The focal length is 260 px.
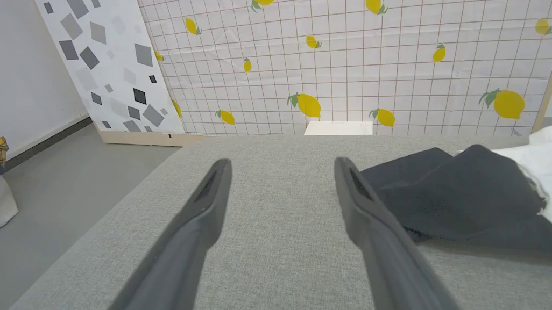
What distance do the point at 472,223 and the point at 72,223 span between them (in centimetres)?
114.8

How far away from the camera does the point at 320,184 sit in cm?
31.3

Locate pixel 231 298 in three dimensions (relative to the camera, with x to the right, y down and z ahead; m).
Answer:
(-0.036, 0.113, 0.208)

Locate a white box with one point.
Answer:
[339, 128]

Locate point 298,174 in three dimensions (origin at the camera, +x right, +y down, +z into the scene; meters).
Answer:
(0.027, 0.025, 0.336)

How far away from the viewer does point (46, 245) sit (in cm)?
83.9

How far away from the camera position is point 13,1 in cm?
124.9

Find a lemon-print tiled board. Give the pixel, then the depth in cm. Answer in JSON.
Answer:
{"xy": [360, 44], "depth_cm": 79.7}

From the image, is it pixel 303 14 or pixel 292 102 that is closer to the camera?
pixel 303 14

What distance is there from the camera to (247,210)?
29.2 cm

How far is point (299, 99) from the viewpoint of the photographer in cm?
95.3

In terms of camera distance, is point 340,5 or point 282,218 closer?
point 282,218

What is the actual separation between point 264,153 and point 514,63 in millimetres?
782

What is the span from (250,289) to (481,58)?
872 millimetres

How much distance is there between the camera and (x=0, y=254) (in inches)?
32.79

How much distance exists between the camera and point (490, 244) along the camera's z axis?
203 millimetres

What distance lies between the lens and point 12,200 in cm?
102.8

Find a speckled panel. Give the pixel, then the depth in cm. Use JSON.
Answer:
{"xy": [101, 44], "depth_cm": 105.5}

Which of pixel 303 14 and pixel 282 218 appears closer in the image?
pixel 282 218

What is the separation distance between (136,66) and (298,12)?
70.7cm
